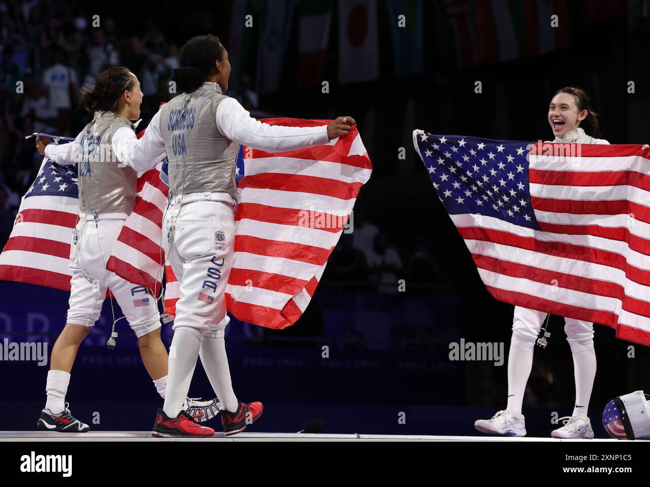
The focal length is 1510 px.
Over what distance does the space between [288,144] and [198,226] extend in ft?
1.89

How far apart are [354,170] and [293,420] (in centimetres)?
472

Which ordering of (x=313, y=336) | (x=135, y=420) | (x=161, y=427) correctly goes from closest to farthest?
(x=161, y=427), (x=135, y=420), (x=313, y=336)

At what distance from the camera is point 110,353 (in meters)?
13.8

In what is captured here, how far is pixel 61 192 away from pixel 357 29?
31.5ft

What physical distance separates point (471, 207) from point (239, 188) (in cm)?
150

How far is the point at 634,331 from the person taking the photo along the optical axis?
26.7 feet

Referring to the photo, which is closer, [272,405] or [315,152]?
[315,152]

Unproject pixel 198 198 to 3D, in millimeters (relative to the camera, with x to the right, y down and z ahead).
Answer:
(-606, -216, 7282)

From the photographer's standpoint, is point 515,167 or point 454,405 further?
point 454,405

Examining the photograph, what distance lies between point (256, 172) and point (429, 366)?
21.4ft

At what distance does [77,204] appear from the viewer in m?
9.27

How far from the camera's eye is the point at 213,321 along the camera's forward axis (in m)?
7.34

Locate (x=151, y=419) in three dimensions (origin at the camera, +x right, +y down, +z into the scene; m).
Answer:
(-1.40, 1.42, 12.21)

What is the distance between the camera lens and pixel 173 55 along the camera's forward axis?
17.1 m

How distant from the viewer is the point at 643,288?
8288mm

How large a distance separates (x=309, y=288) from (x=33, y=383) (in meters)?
5.81

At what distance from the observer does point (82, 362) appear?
13626 mm

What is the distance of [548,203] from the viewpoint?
862 cm

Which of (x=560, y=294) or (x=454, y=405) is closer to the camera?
(x=560, y=294)

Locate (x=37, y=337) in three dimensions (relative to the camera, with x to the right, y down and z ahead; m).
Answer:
(-2.49, 0.81, 13.16)

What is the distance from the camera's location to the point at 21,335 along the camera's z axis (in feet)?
42.8

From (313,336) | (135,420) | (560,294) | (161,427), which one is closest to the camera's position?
(161,427)
